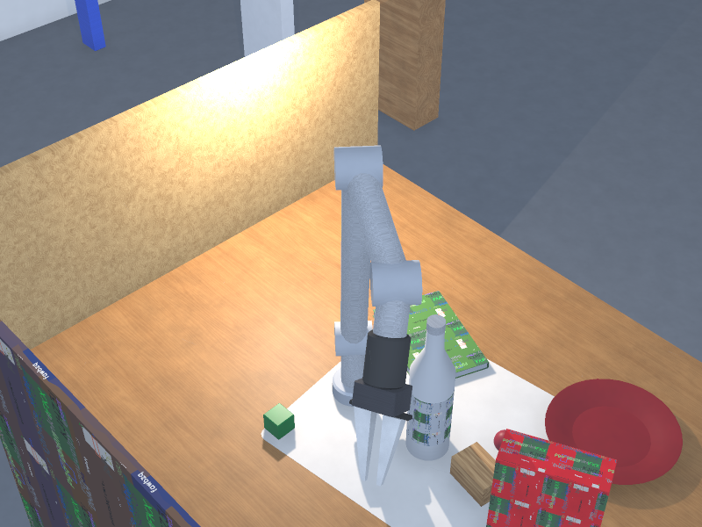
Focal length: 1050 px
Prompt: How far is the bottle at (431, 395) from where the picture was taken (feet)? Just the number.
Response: 5.6

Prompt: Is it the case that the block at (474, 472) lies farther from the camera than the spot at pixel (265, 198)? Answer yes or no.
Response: No

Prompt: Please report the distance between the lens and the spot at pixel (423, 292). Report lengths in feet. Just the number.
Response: 7.0

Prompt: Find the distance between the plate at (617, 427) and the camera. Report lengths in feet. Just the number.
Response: 6.1

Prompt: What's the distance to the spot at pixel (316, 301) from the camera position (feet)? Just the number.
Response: 6.9

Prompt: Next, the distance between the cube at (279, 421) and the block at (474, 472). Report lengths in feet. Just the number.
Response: 1.1

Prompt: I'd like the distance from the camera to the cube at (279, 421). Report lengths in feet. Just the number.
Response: 6.0

